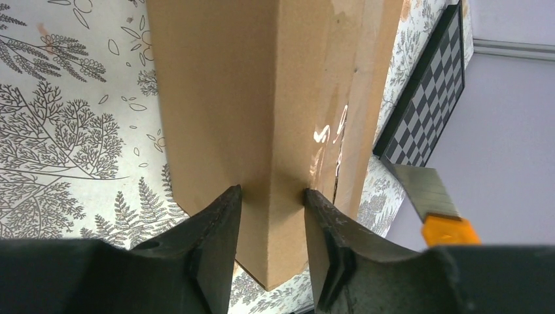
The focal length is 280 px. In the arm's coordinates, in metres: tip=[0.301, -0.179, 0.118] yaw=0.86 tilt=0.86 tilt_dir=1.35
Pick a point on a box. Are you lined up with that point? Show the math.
Box: at (272, 65)
Spot straight below the gripper: (274, 195)
Error right in the picture ≈ -0.007 m
Error up in the picture ≈ 0.068 m
Picture right, in the arm's axes = (cos(yaw), sin(yaw)) = (cos(0.86), sin(0.86)) = (0.652, 0.758)
Picture up, in the arm's axes = (-sin(yaw), cos(yaw)) = (-0.758, 0.652)
Move = error right · picture right + error up · picture up = -0.007 · (0.652, 0.758) + 0.068 · (-0.758, 0.652) = (-0.056, 0.039) m
Goal = tip + move = (0.301, -0.179) + (-0.056, 0.039) = (0.245, -0.140) m
Distance to move = √((-0.056)² + 0.039²) = 0.068 m
Lined up (within 0.02 m)? 0.068 ≥ 0.02, so no
